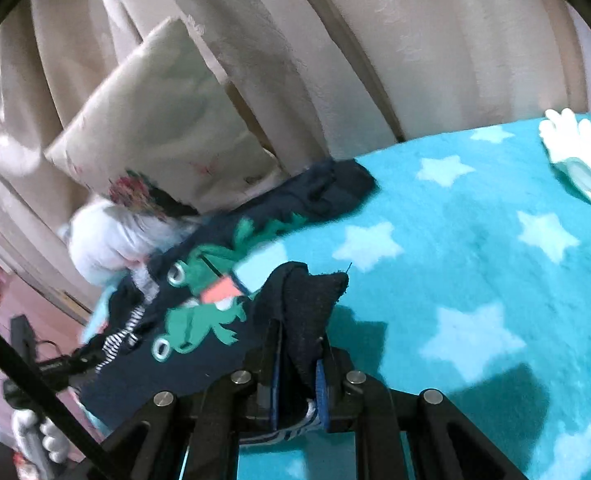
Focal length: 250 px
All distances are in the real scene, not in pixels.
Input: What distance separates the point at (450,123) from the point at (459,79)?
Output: Roughly 6.2 cm in a straight line.
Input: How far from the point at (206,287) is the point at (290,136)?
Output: About 21.8 cm apart.
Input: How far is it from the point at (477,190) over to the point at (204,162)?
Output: About 30.1 cm, straight-line.
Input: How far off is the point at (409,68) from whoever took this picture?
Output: Roughly 21.3 cm from the viewpoint.
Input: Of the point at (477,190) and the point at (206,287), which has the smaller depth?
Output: The point at (477,190), by the look of it.
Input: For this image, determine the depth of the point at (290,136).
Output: The depth is 31.5 cm.
